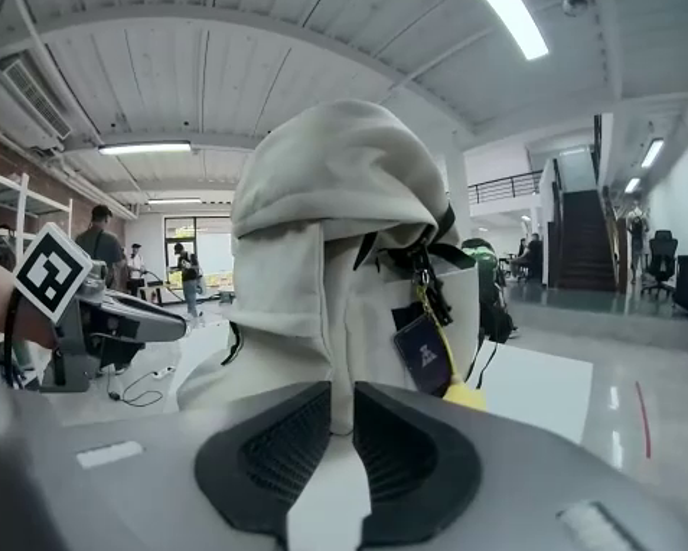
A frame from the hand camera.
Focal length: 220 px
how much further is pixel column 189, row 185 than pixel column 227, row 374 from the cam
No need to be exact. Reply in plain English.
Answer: Around 3470 mm deeper.
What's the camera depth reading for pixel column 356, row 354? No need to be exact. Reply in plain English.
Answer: It's roughly 188 mm from the lens.
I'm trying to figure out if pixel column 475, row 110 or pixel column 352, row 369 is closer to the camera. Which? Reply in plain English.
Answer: Pixel column 352, row 369, I think.
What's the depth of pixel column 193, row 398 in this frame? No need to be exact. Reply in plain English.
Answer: Approximately 224 mm.
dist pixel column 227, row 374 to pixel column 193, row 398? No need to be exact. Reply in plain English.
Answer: Somewhere around 57 mm.
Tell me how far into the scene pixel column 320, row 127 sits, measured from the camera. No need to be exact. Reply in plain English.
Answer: Close to 169 mm.
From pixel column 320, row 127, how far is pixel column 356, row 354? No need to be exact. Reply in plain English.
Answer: Roughly 206 mm.
